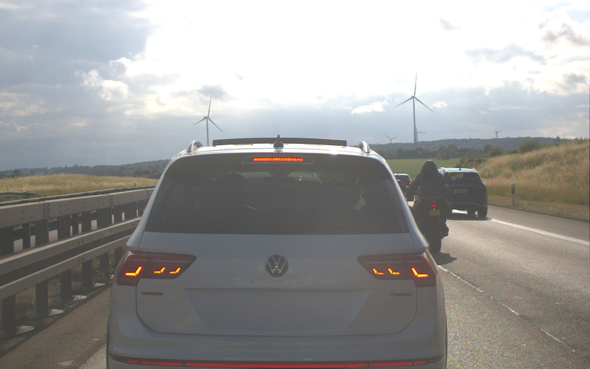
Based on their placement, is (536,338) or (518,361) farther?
(536,338)

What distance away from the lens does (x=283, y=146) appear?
262 inches

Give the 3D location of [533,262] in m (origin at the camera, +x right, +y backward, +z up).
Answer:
(3.93, -17.18, -1.33)

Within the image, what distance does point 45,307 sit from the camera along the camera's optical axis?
38.2 feet

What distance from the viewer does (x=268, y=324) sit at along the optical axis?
5.02 m

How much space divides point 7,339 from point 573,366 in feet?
17.0

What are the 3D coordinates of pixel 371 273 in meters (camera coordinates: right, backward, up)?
(0.37, -5.01, -0.44)

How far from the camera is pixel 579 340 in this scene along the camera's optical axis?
9.38 metres

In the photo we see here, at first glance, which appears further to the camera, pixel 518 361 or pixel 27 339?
pixel 27 339

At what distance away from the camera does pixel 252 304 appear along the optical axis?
16.6 feet

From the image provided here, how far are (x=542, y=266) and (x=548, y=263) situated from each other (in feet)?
2.04

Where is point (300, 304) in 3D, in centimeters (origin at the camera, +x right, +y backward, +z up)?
(4, -512, -60)

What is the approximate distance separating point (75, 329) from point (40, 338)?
1.30 ft

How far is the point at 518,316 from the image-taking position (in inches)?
428

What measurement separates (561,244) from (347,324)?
17702 mm

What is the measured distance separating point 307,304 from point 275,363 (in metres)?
0.38

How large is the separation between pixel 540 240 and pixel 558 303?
1144 cm

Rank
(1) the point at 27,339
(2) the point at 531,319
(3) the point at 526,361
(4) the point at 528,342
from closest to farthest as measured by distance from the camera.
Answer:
(3) the point at 526,361, (4) the point at 528,342, (1) the point at 27,339, (2) the point at 531,319

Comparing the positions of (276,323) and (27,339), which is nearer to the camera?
(276,323)

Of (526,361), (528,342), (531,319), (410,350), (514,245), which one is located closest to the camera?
(410,350)

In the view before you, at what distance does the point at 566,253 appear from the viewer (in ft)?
63.7

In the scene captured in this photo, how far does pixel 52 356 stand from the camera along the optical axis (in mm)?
8558

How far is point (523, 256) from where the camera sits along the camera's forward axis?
1865 centimetres
